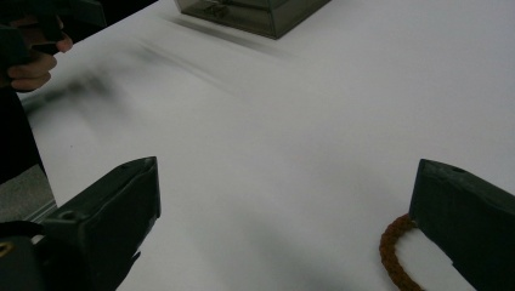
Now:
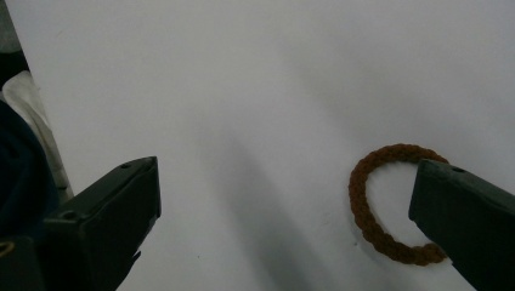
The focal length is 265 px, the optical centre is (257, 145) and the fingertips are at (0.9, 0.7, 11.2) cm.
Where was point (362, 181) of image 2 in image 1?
[392, 242]
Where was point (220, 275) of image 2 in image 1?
out of view
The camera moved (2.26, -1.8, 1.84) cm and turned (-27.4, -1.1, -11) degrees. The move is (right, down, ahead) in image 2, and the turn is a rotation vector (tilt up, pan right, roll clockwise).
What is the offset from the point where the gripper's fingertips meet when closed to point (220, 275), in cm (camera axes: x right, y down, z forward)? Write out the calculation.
Same point in image 1: out of view, so can't triangulate
Estimated depth ≈ 13.0 cm
Right of the camera = (x − centre x) × depth ÷ focal length = (220 − 257) × 13.0 ÷ 265 = -1.8 cm
Down from the camera = (y − centre y) × depth ÷ focal length = (275 − 145) × 13.0 ÷ 265 = 6.4 cm
From the fingertips = (right, down, depth) − fingertips = (-1.8, 6.4, 13.0) − (0.9, 0.7, 11.2) = (-2.7, 5.7, 1.8) cm
Between the fingers? no
